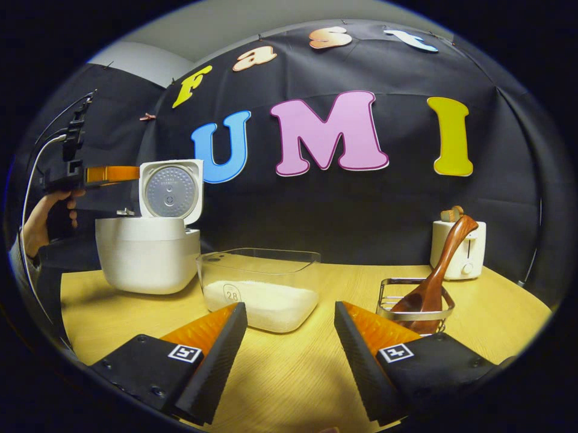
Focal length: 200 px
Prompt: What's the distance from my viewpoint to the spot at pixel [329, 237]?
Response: 635 millimetres

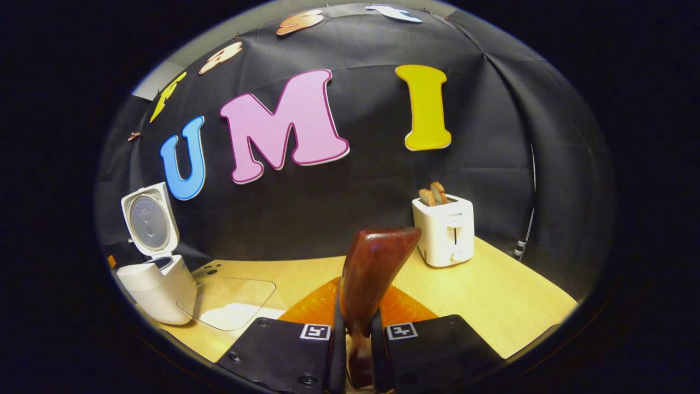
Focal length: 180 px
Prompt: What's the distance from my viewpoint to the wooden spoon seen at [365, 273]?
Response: 67 millimetres

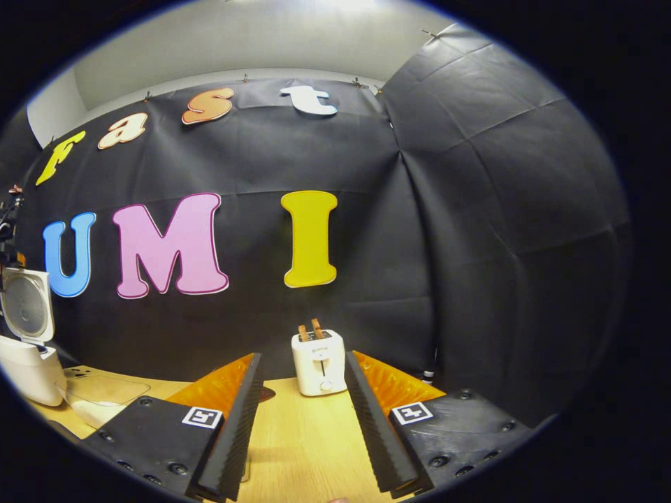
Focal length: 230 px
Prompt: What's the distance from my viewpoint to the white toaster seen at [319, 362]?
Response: 437 millimetres

